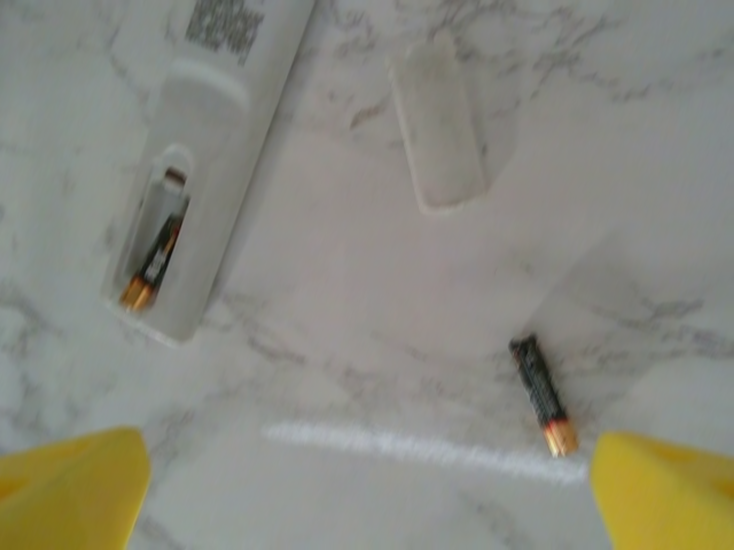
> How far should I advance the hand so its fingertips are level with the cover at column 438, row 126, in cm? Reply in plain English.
In the gripper's forward direction, the gap from the tips to the cover at column 438, row 126 measures 10.2 centimetres.
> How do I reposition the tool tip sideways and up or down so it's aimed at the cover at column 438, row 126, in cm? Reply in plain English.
The planar move that aligns the end effector with the cover at column 438, row 126 is 2.4 centimetres right and 5.4 centimetres up.
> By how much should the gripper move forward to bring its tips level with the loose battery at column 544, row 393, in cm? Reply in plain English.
In the gripper's forward direction, the gap from the tips to the loose battery at column 544, row 393 measures 5.8 centimetres.
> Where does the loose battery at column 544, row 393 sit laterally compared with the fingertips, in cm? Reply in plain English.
The side-to-side move that centers the gripper on the loose battery at column 544, row 393 is 6.1 centimetres right.
